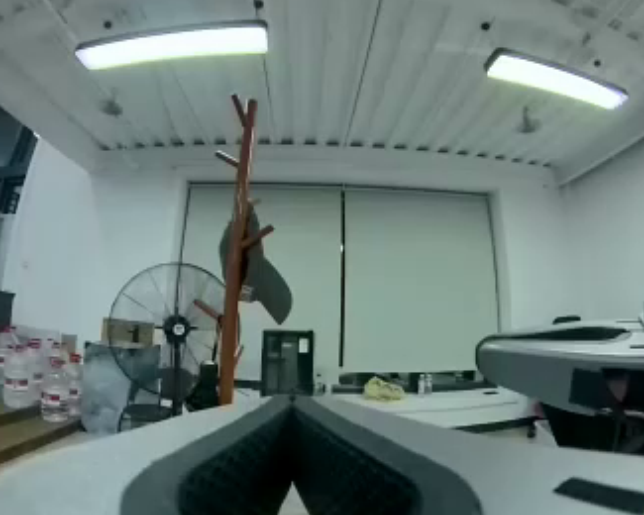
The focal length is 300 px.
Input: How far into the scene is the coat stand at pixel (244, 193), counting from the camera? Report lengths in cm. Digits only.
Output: 69.1
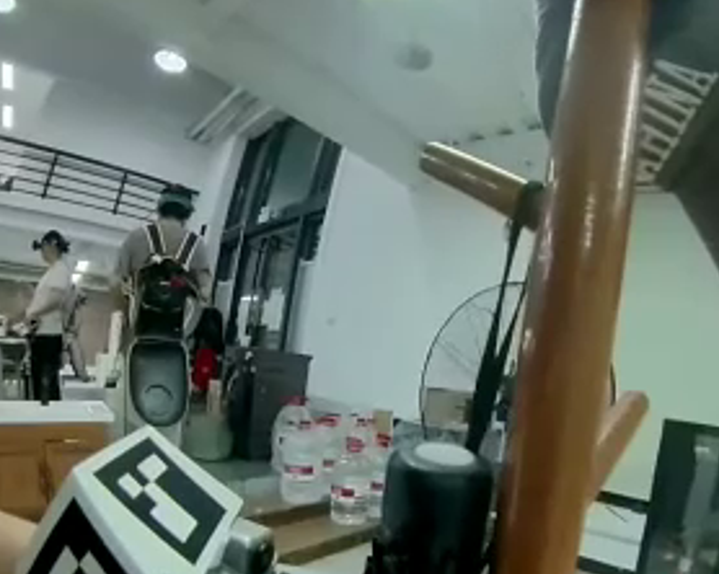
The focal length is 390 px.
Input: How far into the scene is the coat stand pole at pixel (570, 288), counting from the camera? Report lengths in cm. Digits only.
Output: 10.8
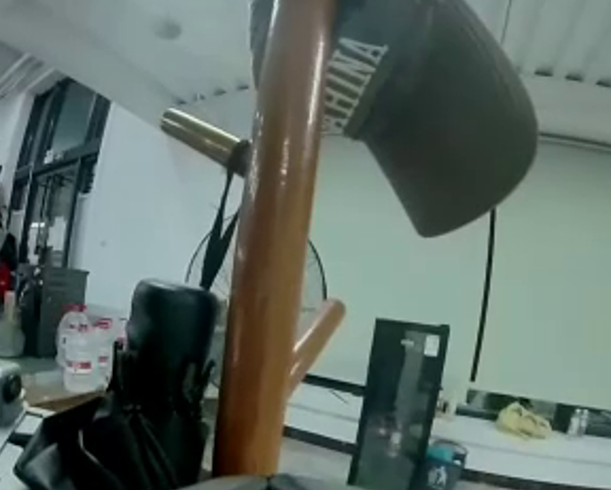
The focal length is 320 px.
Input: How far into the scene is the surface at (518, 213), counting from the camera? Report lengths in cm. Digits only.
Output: 222.8
